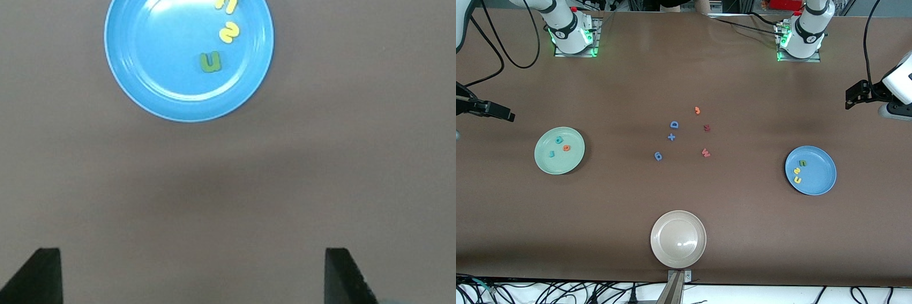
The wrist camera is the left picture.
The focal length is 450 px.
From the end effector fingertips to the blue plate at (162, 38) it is 400 millimetres.
